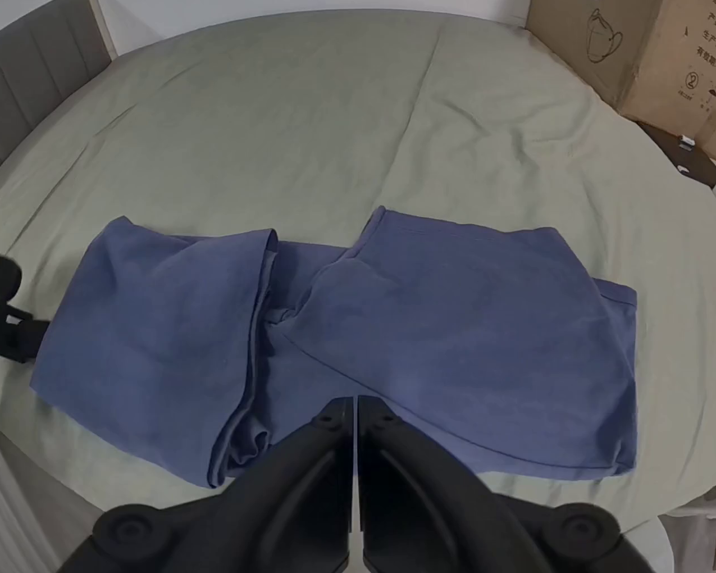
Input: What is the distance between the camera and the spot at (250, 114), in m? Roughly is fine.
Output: 0.36 meters
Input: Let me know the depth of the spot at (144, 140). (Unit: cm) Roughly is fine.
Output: 35 centimeters
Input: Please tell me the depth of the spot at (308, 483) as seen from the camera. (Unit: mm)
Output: 64 millimeters
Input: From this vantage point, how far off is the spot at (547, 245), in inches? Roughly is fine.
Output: 9 inches
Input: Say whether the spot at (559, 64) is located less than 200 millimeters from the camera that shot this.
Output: No
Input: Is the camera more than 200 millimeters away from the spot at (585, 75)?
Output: Yes
